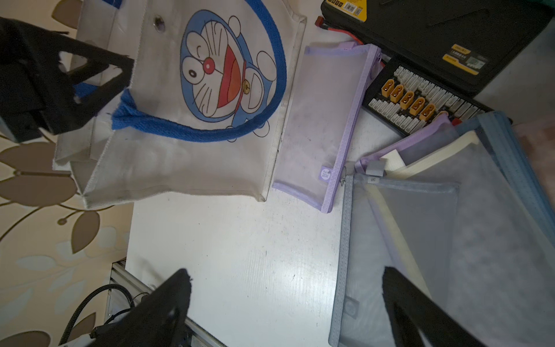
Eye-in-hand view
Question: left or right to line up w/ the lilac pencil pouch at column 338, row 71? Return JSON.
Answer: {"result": "right"}

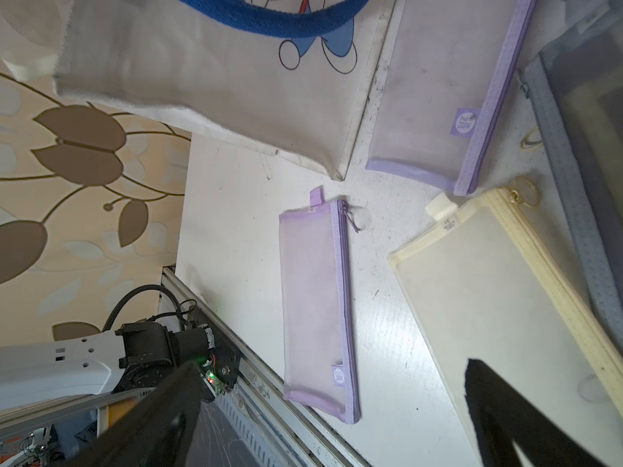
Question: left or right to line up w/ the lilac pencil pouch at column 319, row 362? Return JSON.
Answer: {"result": "left"}

